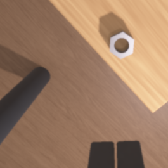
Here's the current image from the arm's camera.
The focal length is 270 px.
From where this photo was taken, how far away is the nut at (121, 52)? ~37.5 cm
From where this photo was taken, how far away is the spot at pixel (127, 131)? ~137.2 cm
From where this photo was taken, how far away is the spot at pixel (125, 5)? ~36.9 cm
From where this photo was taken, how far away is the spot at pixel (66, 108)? ~136.9 cm
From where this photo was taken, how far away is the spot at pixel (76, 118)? ~138.1 cm
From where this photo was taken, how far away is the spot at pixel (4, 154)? ~149.6 cm
